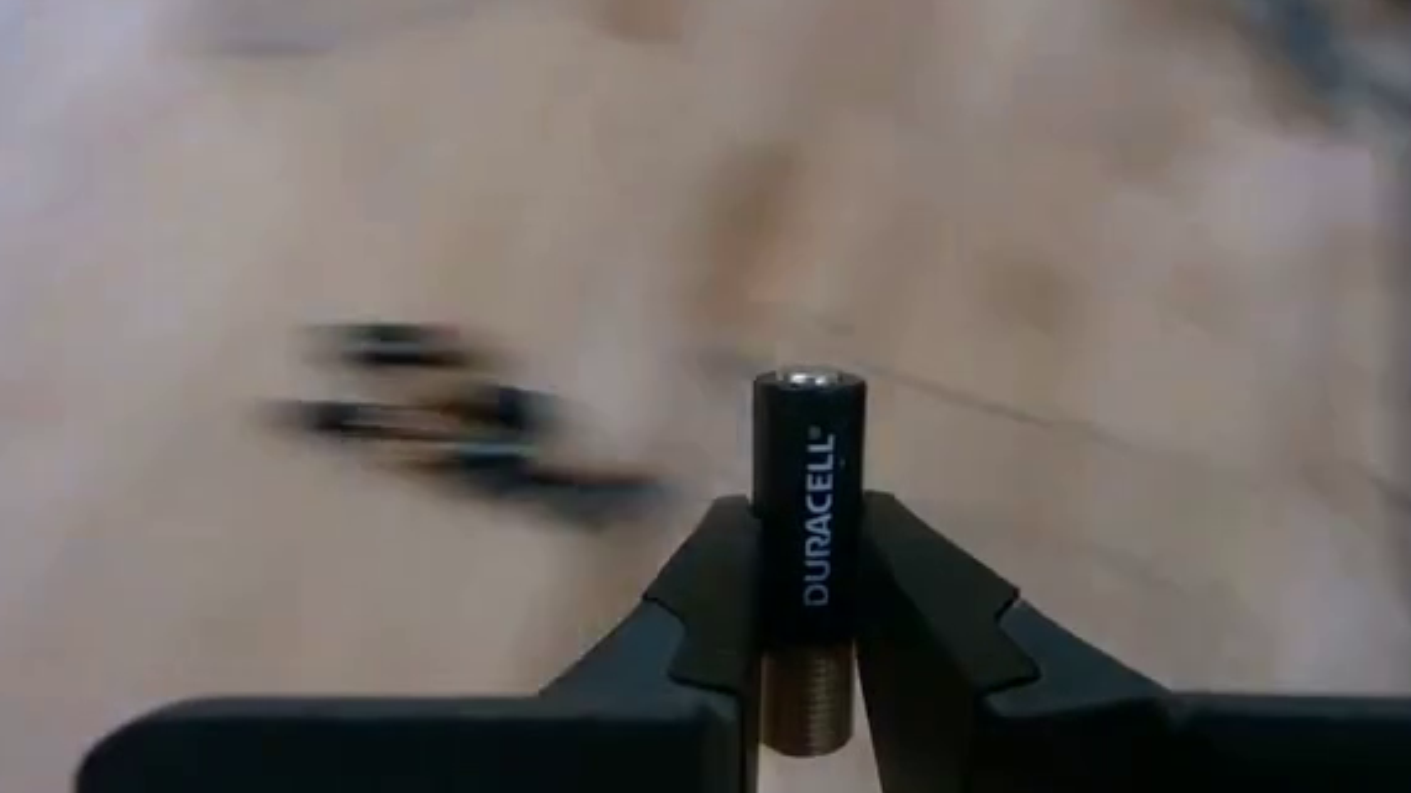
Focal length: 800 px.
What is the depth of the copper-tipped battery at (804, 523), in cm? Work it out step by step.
Physical size ≈ 4.6 cm
Endpoints: (795, 755), (811, 369)
Size in the image = √((811 - 795)² + (755 - 369)²) = 386 px
Depth = focal length · physical size / size in the image = 800 · 4.6 / 386 = 9.5 cm
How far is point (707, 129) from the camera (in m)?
0.346
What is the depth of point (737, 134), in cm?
35.0
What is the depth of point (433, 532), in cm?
26.4
